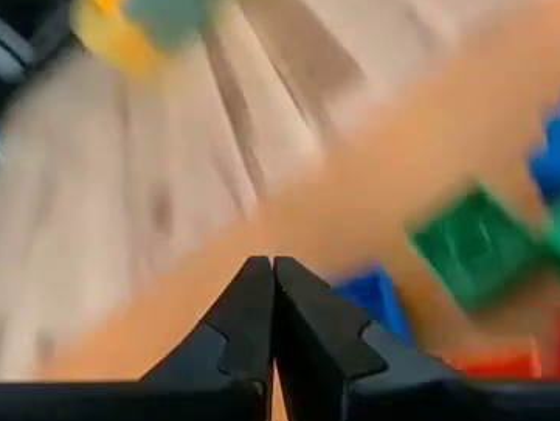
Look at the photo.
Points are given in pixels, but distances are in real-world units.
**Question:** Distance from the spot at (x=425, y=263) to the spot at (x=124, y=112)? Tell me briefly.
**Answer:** Close to 33.6 cm.

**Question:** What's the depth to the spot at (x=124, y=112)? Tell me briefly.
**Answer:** I'd estimate 44.1 cm.

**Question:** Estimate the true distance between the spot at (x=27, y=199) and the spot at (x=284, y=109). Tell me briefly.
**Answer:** About 29.2 cm apart.

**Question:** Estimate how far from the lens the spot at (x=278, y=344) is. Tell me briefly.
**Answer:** The spot at (x=278, y=344) sits about 8.9 cm away.

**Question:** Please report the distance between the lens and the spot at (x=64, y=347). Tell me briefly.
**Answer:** It's about 30.2 cm away.

